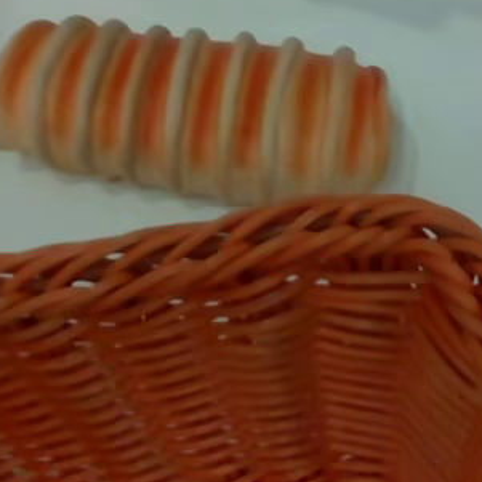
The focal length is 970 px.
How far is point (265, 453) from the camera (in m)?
0.26
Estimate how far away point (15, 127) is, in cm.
32.5
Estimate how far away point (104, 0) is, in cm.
40.7
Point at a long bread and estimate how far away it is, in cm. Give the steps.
Position in the image: (189, 106)
Opposite edges: (181, 195), (198, 29)
Size in pixels = √((198 - 181)² + (195 - 29)²) = 167 px
True size ≈ 5.6 cm
Depth = focal length × true size / size in pixels = 970 × 5.6 / 167 = 32.5 cm
